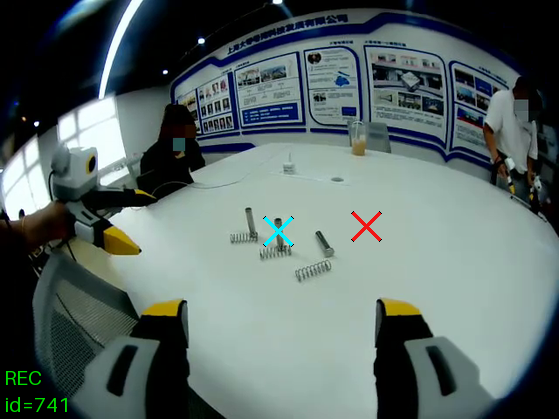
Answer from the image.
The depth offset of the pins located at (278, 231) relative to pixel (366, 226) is -0.05 meters.
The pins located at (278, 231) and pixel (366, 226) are 0.18 meters apart.
